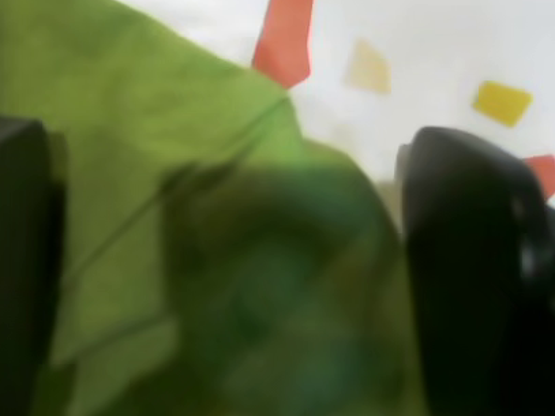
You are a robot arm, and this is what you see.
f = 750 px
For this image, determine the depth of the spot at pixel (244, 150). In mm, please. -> About 109 mm.
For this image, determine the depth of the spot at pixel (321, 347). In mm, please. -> About 111 mm.
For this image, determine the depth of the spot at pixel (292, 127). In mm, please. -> About 118 mm.
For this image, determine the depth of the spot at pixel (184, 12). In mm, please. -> About 121 mm.
